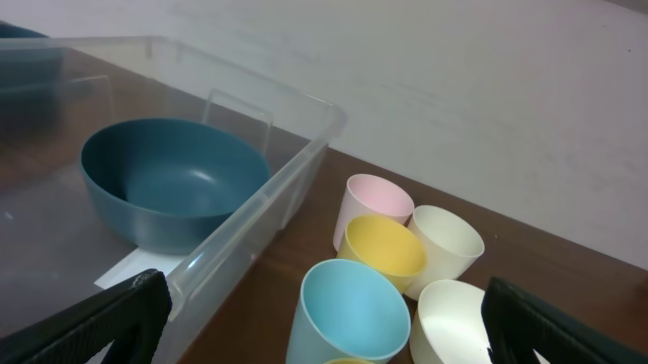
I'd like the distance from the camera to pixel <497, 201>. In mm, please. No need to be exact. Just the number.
592
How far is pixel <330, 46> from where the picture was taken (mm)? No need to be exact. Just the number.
536
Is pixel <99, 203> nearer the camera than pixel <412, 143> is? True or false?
true
